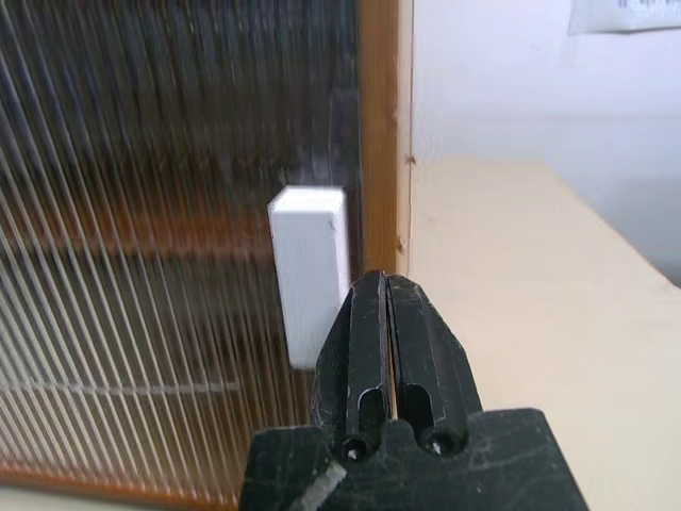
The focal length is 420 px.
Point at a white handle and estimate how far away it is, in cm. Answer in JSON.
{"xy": [310, 270], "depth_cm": 11.3}
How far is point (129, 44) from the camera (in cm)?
11.5
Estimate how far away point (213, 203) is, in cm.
13.2
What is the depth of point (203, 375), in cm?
17.6
